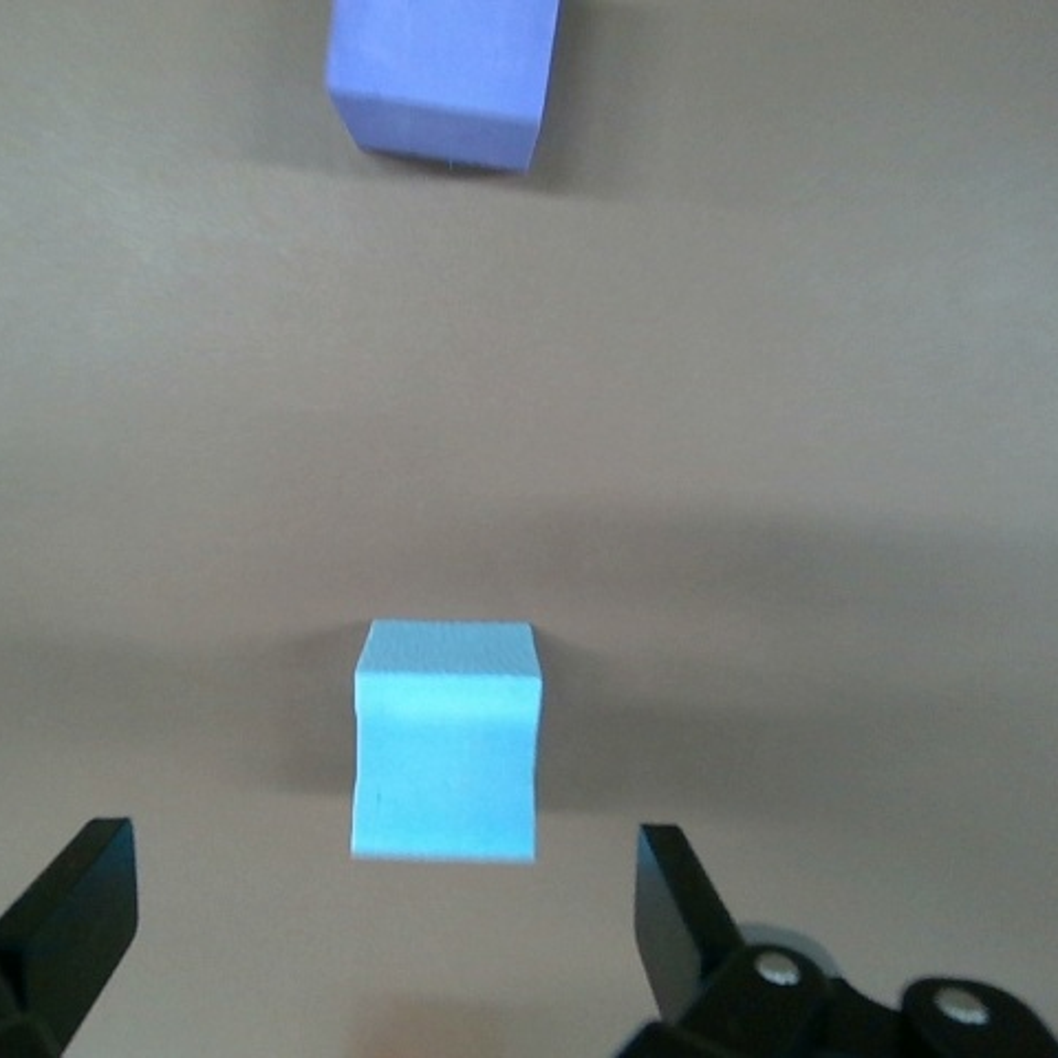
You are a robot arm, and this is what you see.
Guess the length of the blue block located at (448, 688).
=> 8.1 cm.
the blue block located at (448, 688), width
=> 5.5 cm.
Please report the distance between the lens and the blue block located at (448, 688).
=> 26.6 cm.
